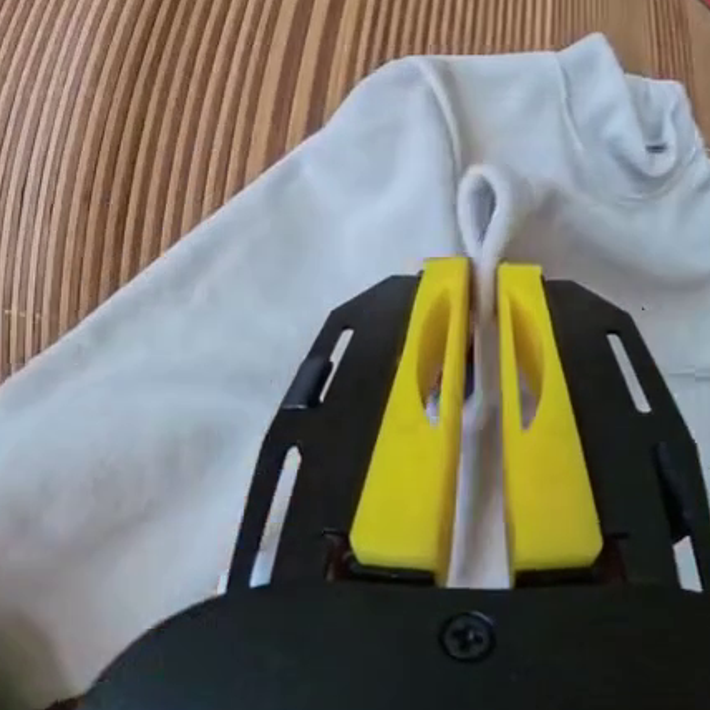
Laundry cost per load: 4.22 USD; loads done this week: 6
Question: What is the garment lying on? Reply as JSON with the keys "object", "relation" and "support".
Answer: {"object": "garment", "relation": "on", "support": "brown striped surface"}

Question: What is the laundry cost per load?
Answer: The laundry cost per load is 4.22 USD.

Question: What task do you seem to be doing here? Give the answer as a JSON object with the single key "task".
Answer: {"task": "gripping a piece of clothing, perhaps to fold or move it"}

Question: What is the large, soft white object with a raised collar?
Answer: It is a white garment with a high neck, like a long-sleeved top.

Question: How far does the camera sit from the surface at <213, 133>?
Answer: 7.8in

